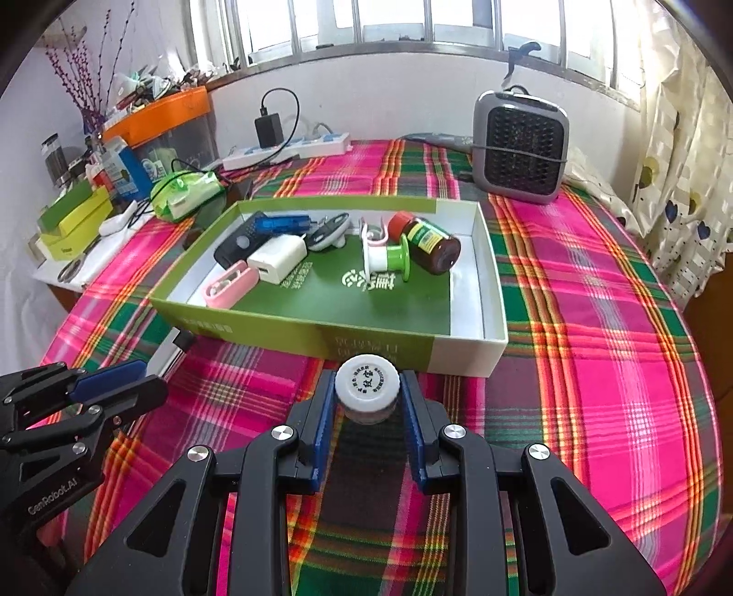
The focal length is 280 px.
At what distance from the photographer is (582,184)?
0.318 meters

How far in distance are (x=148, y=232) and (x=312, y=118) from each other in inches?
15.80

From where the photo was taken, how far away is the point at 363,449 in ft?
0.418

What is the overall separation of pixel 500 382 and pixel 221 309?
0.166 m

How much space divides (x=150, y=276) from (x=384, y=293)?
0.262 meters

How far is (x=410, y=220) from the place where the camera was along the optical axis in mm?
205

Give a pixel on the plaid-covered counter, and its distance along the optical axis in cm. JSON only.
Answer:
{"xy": [596, 321], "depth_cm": 16.1}

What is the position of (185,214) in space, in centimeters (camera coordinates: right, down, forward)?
(-25.0, -12.9, 32.1)

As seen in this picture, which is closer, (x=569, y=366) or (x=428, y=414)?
(x=428, y=414)

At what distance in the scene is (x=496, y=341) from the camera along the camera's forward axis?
0.122 metres

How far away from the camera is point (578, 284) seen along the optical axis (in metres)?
0.188

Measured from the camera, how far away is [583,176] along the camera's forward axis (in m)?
0.316

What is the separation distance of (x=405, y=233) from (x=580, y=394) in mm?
165

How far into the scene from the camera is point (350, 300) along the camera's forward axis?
194 millimetres

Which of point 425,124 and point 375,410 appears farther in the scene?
point 425,124

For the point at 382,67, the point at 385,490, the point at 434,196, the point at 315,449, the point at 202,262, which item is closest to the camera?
the point at 315,449

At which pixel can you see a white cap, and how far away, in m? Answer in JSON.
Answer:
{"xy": [367, 382], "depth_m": 0.109}

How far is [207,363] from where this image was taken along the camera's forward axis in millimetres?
168

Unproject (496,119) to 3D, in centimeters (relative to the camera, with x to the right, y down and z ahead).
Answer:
(14.1, -20.0, 22.7)
